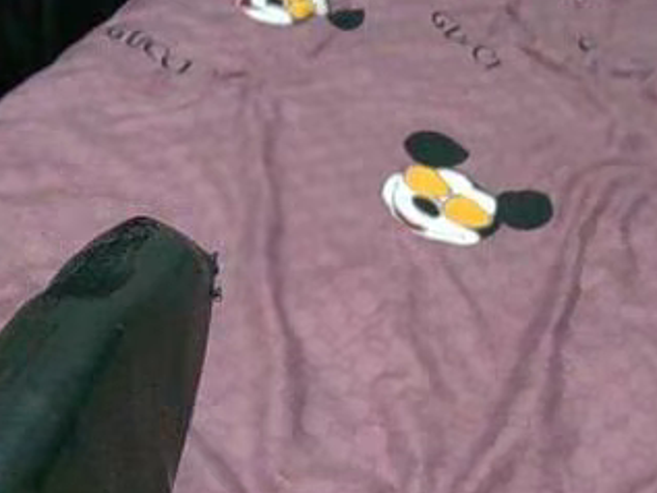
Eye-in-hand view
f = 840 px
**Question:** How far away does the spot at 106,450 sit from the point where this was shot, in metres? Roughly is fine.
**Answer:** 0.07

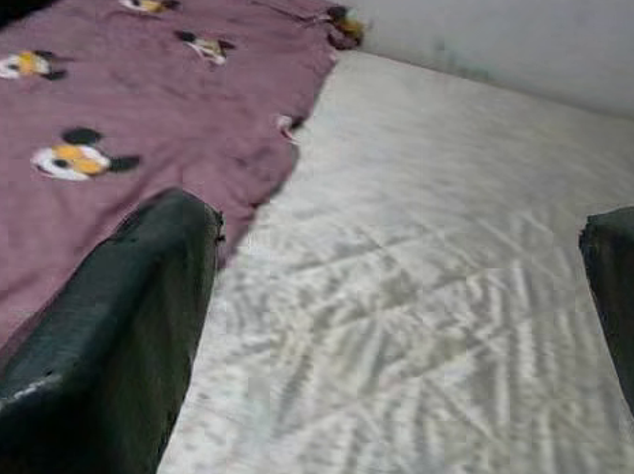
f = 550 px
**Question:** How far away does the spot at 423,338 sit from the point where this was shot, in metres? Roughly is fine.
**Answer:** 0.65

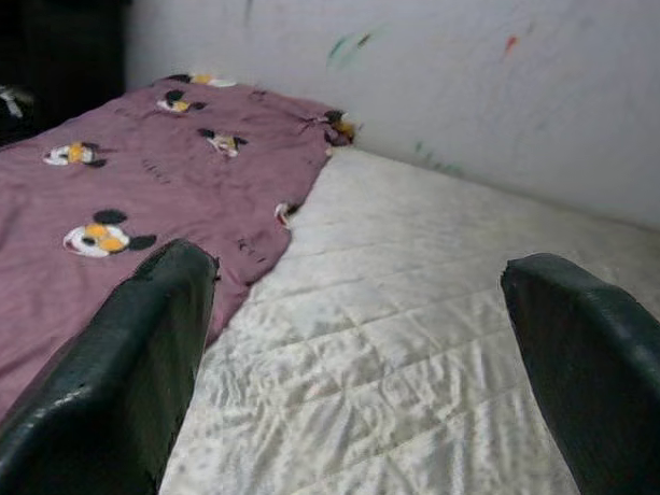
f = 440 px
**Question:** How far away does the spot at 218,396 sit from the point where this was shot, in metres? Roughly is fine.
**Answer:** 0.54

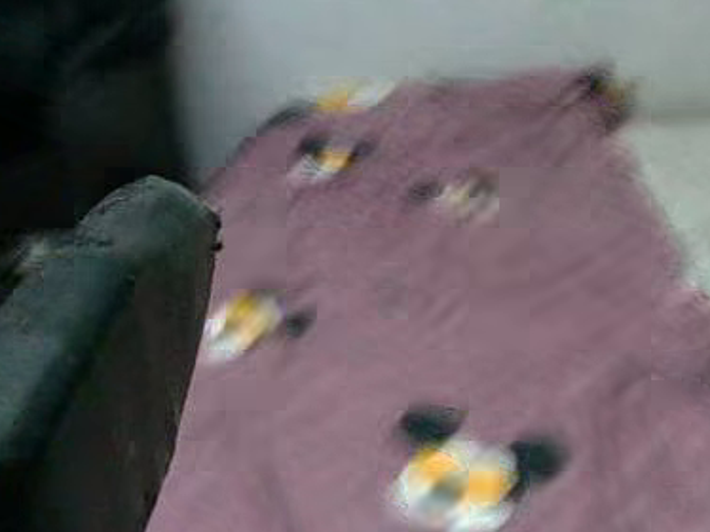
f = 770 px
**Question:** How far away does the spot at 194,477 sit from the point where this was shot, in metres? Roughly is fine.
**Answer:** 0.66

